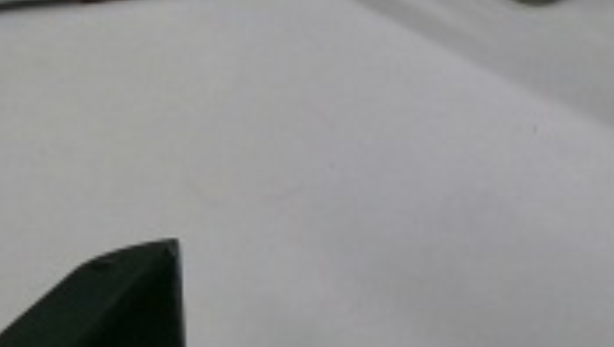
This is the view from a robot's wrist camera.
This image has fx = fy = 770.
Q1. I need the depth offset of pixel (275, 57) relative to pixel (310, 250), please. (Unit: centimeters)
A1. 5.4

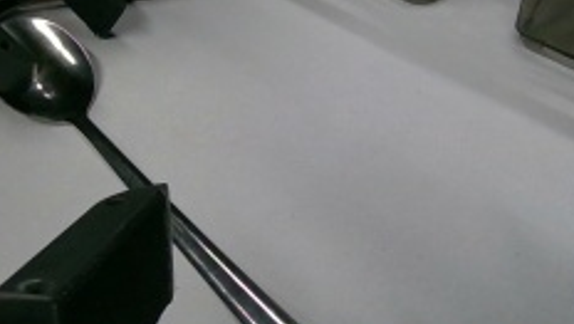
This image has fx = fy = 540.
Q2. I need the depth offset of pixel (72, 149) relative to pixel (211, 273), please. (Unit: centimeters)
A2. 4.3

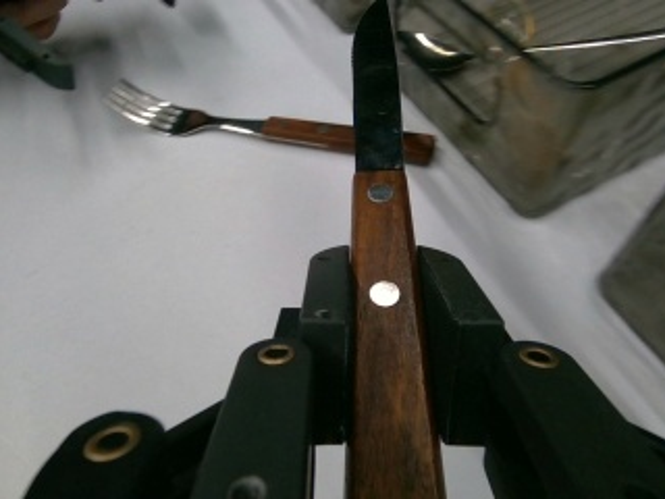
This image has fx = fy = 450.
Q3. I need the depth offset of pixel (161, 23) relative to pixel (443, 129), please. (Unit: centimeters)
A3. 11.5

